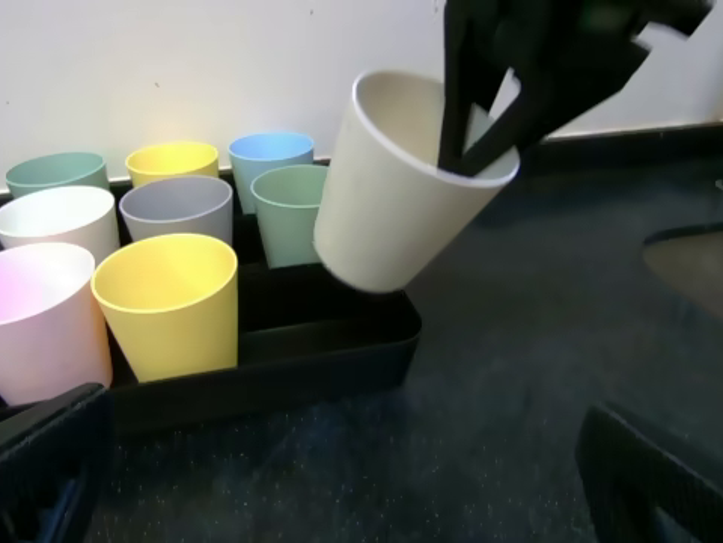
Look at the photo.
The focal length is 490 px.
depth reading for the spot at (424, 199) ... 183 millimeters.
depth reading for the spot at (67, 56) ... 376 millimeters.
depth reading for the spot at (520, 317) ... 363 millimeters.
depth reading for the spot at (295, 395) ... 274 millimeters.
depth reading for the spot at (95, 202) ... 319 millimeters.
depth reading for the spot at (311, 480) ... 243 millimeters.
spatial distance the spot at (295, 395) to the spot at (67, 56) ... 333 millimeters.
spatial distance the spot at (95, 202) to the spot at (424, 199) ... 247 millimeters.
